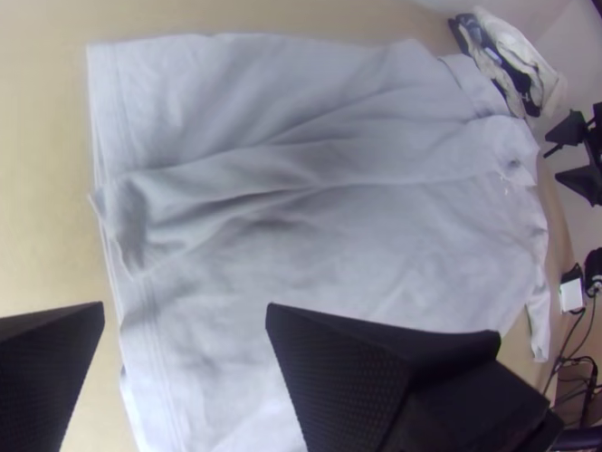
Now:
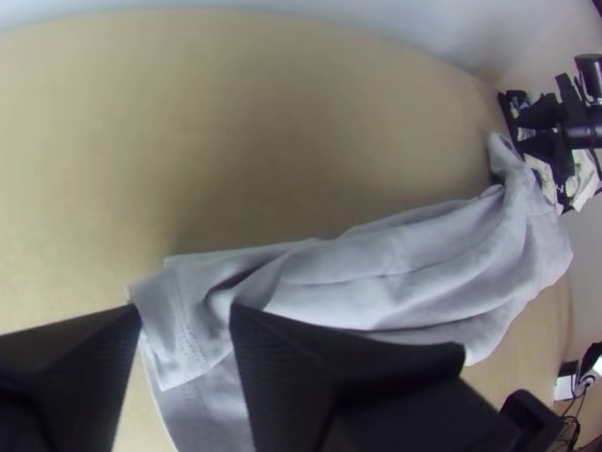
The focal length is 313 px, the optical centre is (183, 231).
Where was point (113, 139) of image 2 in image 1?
[67, 12]
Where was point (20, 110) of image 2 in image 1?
[11, 10]
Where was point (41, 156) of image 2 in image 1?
[22, 25]
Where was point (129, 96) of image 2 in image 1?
out of view
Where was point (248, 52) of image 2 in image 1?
out of view
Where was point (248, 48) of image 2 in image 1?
out of view
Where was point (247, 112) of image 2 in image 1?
out of view
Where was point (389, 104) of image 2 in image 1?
out of view
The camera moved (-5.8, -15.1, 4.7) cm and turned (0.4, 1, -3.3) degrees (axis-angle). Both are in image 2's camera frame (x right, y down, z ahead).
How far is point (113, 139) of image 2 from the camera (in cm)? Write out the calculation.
Match in image 1: (67, 12)
Lens distortion: too large to triangulate
Estimated depth ~ 17.3 cm
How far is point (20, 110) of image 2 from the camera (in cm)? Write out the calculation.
Match in image 1: (11, 10)
Lens distortion: too large to triangulate
Estimated depth ~ 17.1 cm
